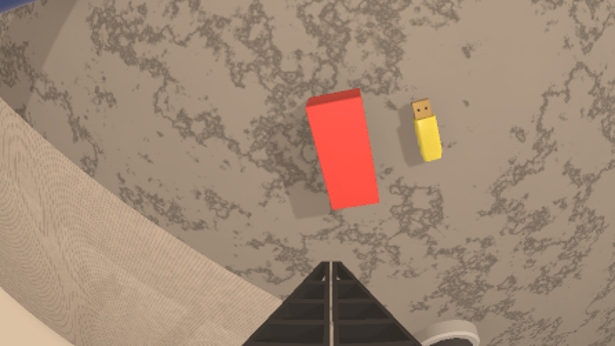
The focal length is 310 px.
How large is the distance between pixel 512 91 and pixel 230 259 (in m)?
0.29

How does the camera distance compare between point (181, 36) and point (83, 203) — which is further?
point (83, 203)

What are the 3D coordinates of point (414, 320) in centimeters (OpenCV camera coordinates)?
(12.3, 17.1, 32.2)

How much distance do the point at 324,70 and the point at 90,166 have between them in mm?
244

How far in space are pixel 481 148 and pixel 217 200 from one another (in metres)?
0.22

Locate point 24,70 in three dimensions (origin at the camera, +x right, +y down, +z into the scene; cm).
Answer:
(-28.9, -11.0, 21.8)

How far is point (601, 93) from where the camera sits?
170 millimetres

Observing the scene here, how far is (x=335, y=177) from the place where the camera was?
213mm

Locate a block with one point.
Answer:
(344, 148)

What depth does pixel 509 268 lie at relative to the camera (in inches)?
10.57

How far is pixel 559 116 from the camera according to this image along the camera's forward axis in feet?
0.62

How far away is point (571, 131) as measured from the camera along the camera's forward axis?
0.19m

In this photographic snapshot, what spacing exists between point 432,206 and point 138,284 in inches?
84.08

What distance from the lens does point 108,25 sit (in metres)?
0.20

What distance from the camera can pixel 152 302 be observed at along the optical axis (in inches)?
75.08

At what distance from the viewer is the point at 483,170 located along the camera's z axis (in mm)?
221

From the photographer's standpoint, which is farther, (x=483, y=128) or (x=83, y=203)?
(x=83, y=203)

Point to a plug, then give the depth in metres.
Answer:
(426, 130), 0.203 metres
